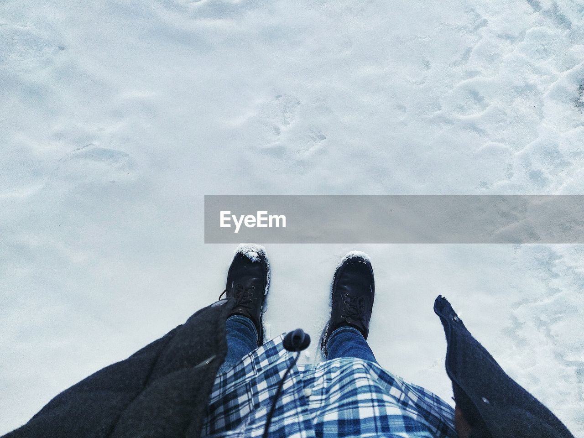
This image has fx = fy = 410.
> Along the viewing direction, how far away is the black leather boot at (351, 296)?
A) 20.5 inches
B) 84.8 inches
C) 41.7 inches
C) 41.7 inches
> How far away from the viewer does the blue jeans sit?
A) 37.0 inches
B) 20.2 inches
C) 11.0 inches
D) 6.0 inches
A) 37.0 inches
> Give me the depth of the spot at pixel (555, 273).
A) 13.1 inches
B) 23.4 inches
C) 41.8 inches
C) 41.8 inches
> Which of these two is further from the camera: the denim trouser leg at (239, 340), the spot at pixel (530, 197)?
A) the spot at pixel (530, 197)
B) the denim trouser leg at (239, 340)
A) the spot at pixel (530, 197)
